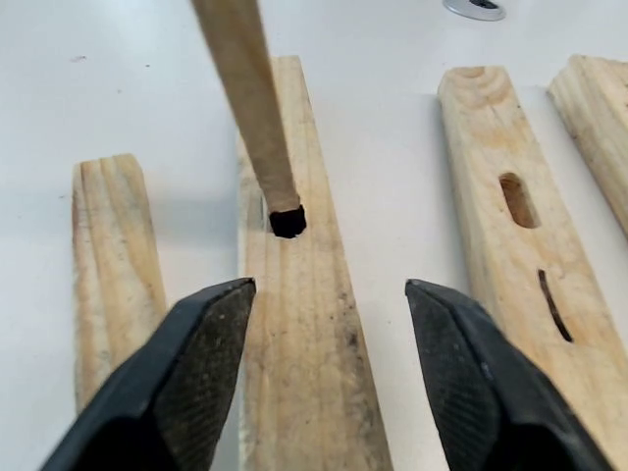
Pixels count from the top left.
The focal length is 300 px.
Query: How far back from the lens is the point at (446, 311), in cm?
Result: The depth is 7.1 cm.
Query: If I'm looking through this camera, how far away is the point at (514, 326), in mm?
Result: Depth: 101 mm.
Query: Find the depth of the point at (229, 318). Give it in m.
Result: Roughly 0.077 m from the viewpoint.
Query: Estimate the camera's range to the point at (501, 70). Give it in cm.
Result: The depth is 18.0 cm.
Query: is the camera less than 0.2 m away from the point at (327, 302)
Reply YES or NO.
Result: YES.
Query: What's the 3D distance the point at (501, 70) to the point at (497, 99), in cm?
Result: approx 3.3 cm
